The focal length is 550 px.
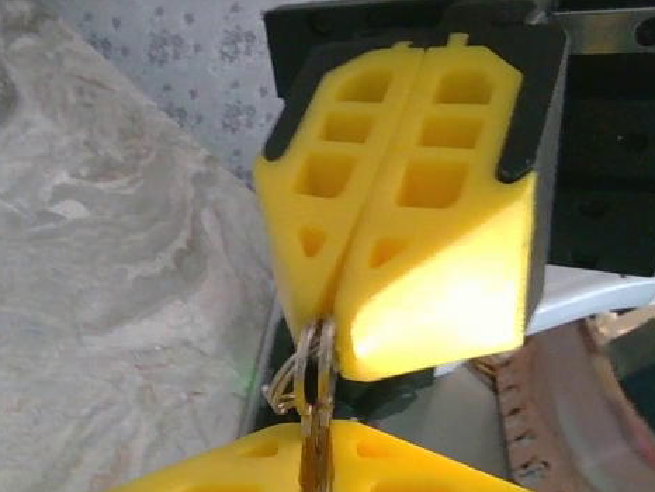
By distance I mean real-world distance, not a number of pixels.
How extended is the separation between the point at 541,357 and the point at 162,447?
24.55 inches

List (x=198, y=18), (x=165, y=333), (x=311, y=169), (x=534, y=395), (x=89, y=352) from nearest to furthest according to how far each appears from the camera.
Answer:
(x=311, y=169), (x=89, y=352), (x=165, y=333), (x=198, y=18), (x=534, y=395)

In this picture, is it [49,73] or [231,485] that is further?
[49,73]

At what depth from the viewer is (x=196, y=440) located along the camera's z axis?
0.389 m

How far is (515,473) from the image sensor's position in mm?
730

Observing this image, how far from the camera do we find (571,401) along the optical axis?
0.728m

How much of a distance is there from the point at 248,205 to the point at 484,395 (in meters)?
0.464

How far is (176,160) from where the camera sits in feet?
1.862

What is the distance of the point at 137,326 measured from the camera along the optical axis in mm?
406

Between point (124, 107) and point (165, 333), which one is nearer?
point (165, 333)

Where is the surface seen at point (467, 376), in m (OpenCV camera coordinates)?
(0.205, 0.191, 0.822)

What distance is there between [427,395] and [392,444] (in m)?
0.645

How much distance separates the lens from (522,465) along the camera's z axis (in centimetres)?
72.7

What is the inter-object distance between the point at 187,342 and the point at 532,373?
1.876ft

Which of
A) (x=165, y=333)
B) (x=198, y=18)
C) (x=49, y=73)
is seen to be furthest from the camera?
(x=198, y=18)

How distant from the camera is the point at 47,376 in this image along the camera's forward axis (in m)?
0.330

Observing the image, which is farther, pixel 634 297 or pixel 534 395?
pixel 534 395

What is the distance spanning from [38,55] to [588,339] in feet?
2.466

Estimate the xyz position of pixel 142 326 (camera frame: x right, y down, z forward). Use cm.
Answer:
(-14.0, 6.1, 41.0)

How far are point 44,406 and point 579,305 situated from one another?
0.348 metres

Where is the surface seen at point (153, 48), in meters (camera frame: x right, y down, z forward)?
(-0.198, -0.225, 0.616)

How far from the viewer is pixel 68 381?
33.8 centimetres

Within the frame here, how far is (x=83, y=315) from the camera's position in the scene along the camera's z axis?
37.4 cm
